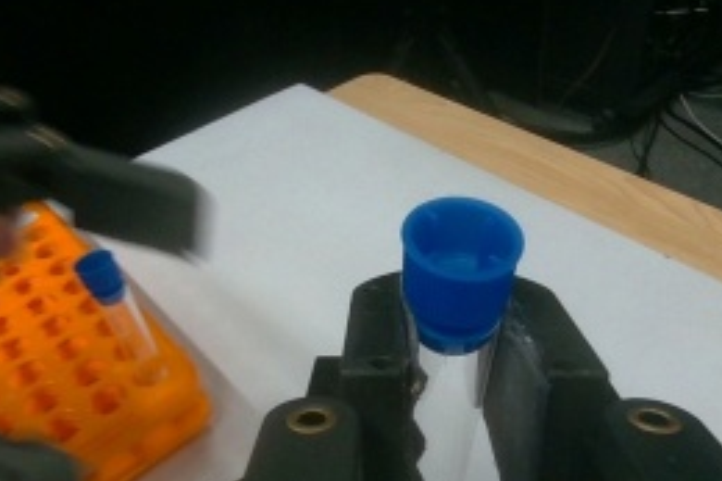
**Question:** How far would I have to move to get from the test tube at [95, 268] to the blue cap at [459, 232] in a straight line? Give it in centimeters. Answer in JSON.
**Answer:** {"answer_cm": 20.8}

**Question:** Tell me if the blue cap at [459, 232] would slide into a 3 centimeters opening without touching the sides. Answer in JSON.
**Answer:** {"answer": true}

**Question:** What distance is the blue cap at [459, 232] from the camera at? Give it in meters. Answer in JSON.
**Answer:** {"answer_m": 0.073}

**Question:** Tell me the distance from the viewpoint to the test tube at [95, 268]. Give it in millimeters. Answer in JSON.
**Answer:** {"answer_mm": 240}

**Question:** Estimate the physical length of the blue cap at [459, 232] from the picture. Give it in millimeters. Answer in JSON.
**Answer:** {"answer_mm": 19}

